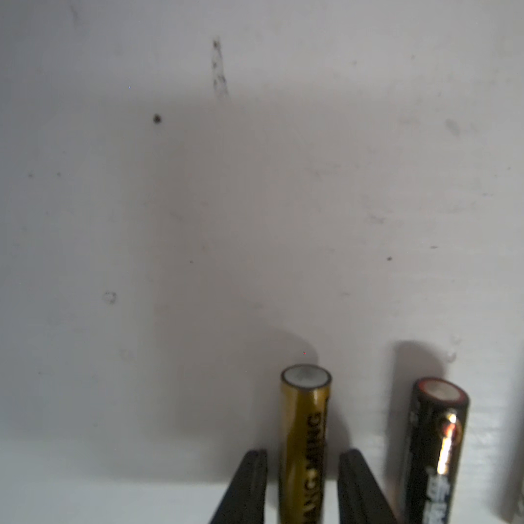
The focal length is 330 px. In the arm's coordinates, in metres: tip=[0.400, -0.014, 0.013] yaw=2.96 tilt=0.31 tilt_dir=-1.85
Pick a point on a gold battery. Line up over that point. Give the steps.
Gold battery: at (305, 420)
Going straight down, the gripper lands at: (306, 463)
Error right in the image ≈ 0.000 m
Error up in the image ≈ 0.019 m
Image right, in the arm's axes = (cos(yaw), sin(yaw)) = (cos(2.96), sin(2.96)) = (-0.984, 0.181)
Image up, in the arm's axes = (-sin(yaw), cos(yaw)) = (-0.181, -0.984)
Move = error right × image right + error up × image up = 0.000 × (-0.984, 0.181) + 0.019 × (-0.181, -0.984) = (-0.003, -0.019) m
Goal = tip + move = (0.400, -0.014) + (-0.003, -0.019) = (0.397, -0.033) m
Distance to move = √((-0.003)² + (-0.019)²) = 0.019 m
Already lined up (within 0.02 m)? 0.019 < 0.02, so yes
